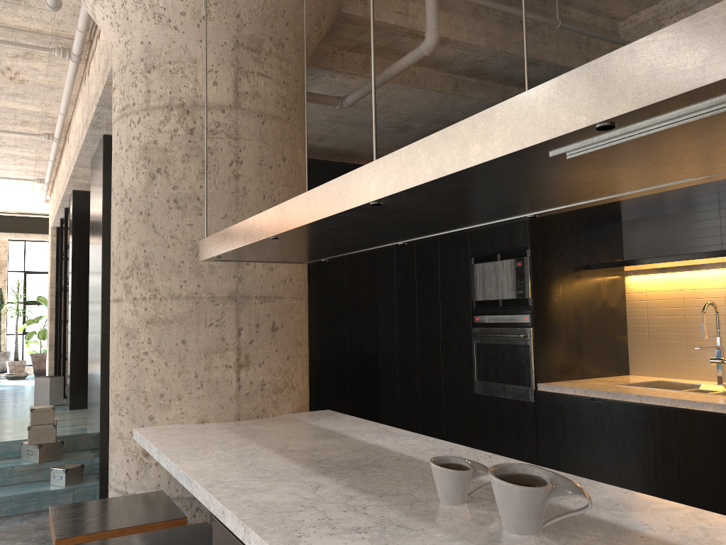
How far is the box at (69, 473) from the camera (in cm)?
510.0
